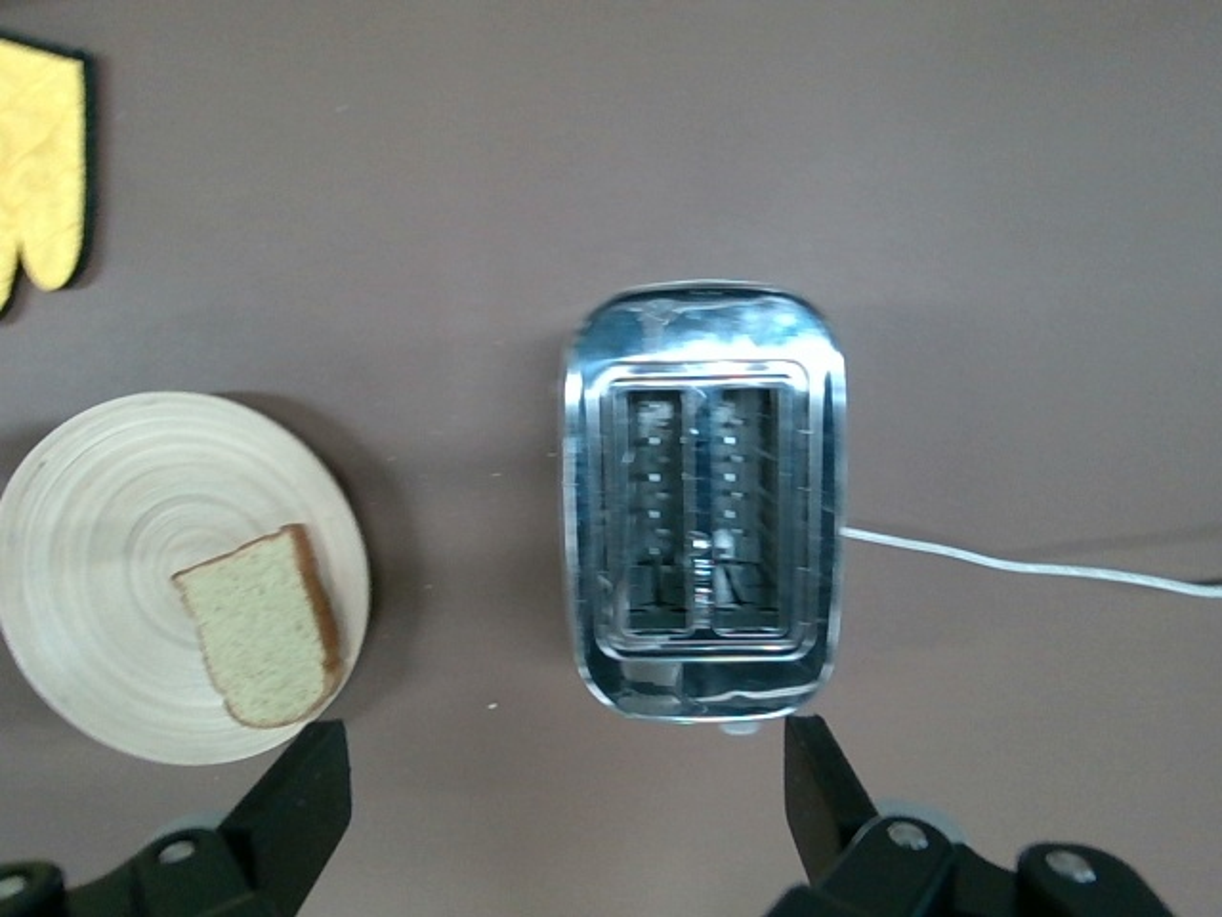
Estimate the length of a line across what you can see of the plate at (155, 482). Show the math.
Real size ≈ 30.2 cm
Opposite edges: (184, 394), (184, 763)
Size in pixels = 763 − 394 = 369 px
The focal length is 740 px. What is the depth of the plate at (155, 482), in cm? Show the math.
Distance from the camera = focal length × real size / size in pixels = 740 × 30.2 / 369 = 60.6 cm
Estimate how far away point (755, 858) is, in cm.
62.8
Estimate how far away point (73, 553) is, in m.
0.602
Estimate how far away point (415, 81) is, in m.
0.568
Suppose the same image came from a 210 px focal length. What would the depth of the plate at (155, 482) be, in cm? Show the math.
Distance from the camera = focal length × real size / size in pixels = 210 × 30.2 / 369 = 17.2 cm
